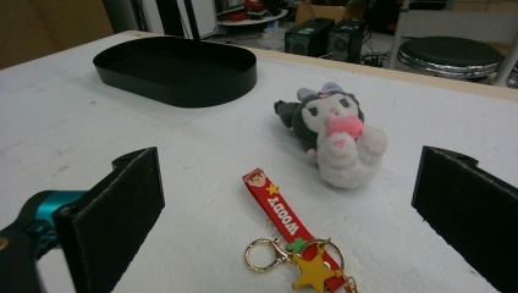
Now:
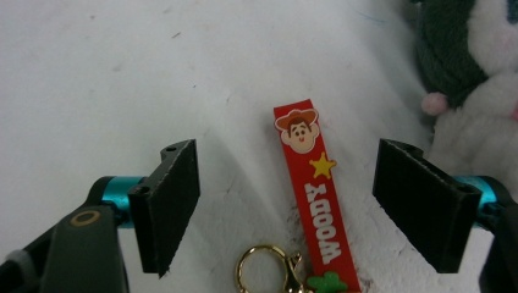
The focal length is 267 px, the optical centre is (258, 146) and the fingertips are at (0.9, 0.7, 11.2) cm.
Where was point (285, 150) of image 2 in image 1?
[252, 188]
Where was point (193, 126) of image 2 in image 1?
[202, 201]
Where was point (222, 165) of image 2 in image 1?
[223, 212]
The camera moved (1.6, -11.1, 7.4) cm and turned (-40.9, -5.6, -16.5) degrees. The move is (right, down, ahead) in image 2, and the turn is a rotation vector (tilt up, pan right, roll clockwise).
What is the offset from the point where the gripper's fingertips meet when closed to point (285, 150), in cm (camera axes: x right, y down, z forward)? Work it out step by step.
Same point in image 1: (252, 188)
Lens distortion: small
Corrected for the turn = (252, 188) rotated by (40.9, 5.6, 16.5) degrees = (298, -18)
Parallax in y = -18 − 150 = -168 px
Pixels from centre = -18 − 146 = -164 px
Depth = (focal length × move down − pixels from centre × move ahead) ÷ parallax = (267 × (-11.1) − (-164) × 7.4) ÷ (-168) = (-2963.7 − (-1213.6)) ÷ (-168) = -1750.1 ÷ (-168) = 10.4 cm
Right of the camera = (x − centre x) × depth ÷ focal length = (285 − 258) × 10.4 ÷ 267 = 1.1 cm
Down from the camera = (y − centre y) × depth ÷ focal length = (150 − 146) × 10.4 ÷ 267 = 0.2 cm
Offset = (right, down, depth) − fingertips = (1.1, 0.2, 10.4) − (0.9, 0.7, 11.2) = (0.2, -0.5, -0.8) cm
Between the fingers? yes
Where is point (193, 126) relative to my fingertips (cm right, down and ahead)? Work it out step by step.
Same point in image 1: (202, 201)
Lens distortion: small
Corrected for the turn = (202, 201) rotated by (40.9, 5.6, 16.5) degrees = (240, -18)
Parallax in y = -18 − 126 = -144 px
Pixels from centre = -18 − 146 = -164 px
Depth = (focal length × move down − pixels from centre × move ahead) ÷ parallax = (267 × (-11.1) − (-164) × 7.4) ÷ (-144) = (-2963.7 − (-1213.6)) ÷ (-144) = -1750.1 ÷ (-144) = 12.2 cm
Right of the camera = (x − centre x) × depth ÷ focal length = (193 − 258) × 12.2 ÷ 267 = -3.0 cm
Down from the camera = (y − centre y) × depth ÷ focal length = (126 − 146) × 12.2 ÷ 267 = -0.9 cm
Offset = (right, down, depth) − fingertips = (-3.0, -0.9, 12.2) − (0.9, 0.7, 11.2) = (-3.9, -1.6, 1.0) cm
Between the fingers? maybe
